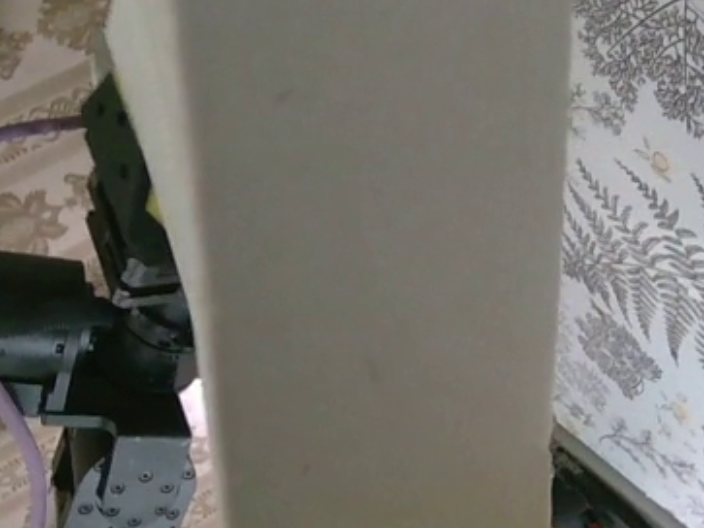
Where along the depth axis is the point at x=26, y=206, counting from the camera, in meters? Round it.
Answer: About 0.70 meters.
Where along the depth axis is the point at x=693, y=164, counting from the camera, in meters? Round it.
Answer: About 0.25 meters.
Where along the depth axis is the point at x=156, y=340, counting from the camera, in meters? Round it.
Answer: About 0.34 meters.
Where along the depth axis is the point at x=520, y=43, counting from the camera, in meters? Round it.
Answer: About 0.05 meters.
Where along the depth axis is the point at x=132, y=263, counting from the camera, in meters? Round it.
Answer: About 0.27 meters.
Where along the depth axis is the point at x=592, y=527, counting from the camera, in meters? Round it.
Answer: About 0.53 meters.
